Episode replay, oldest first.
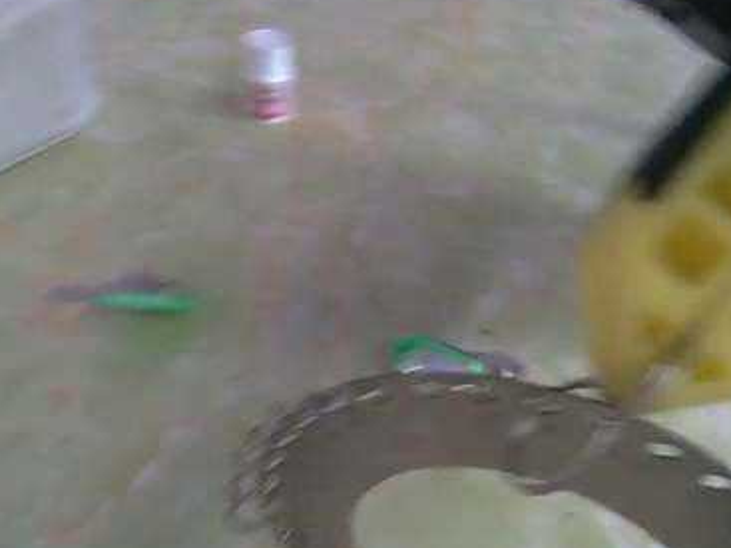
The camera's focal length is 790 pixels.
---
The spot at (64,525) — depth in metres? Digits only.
0.299
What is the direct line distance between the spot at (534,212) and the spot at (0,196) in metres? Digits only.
0.300
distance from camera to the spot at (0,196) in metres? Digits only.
0.427
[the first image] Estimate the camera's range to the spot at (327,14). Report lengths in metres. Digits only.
0.604
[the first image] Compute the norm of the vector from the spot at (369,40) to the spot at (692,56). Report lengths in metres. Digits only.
0.256
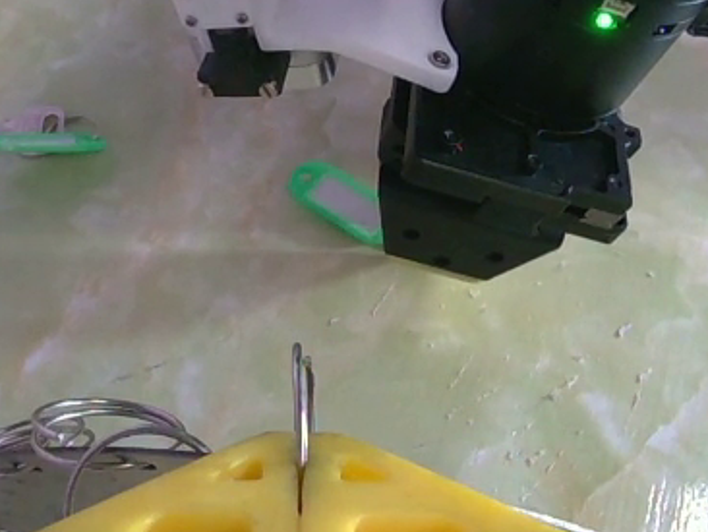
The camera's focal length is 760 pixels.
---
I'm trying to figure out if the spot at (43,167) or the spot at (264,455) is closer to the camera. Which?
spot at (264,455)
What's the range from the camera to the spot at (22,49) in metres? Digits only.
0.333
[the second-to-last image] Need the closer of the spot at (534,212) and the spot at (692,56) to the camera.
spot at (534,212)
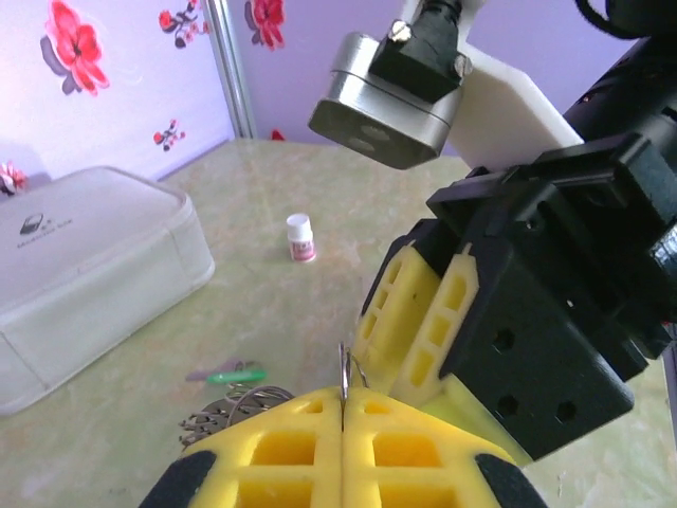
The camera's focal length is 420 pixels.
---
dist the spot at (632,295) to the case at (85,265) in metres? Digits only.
0.391
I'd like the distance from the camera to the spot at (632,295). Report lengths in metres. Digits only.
0.116
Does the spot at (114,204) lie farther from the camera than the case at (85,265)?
Yes.
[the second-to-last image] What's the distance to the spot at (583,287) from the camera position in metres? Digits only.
0.300
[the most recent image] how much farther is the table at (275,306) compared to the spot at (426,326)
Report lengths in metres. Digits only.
0.301
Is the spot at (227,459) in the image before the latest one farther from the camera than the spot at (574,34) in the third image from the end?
No.
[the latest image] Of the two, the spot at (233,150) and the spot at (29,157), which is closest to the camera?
spot at (29,157)
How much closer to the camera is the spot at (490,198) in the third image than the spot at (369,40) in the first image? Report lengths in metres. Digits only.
0.453
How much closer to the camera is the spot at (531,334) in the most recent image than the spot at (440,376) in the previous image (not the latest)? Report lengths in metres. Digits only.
0.170
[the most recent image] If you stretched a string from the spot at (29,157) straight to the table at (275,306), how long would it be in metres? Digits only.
0.413
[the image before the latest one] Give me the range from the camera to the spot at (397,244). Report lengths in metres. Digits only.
0.248
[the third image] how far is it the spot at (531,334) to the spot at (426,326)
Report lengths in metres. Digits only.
0.029
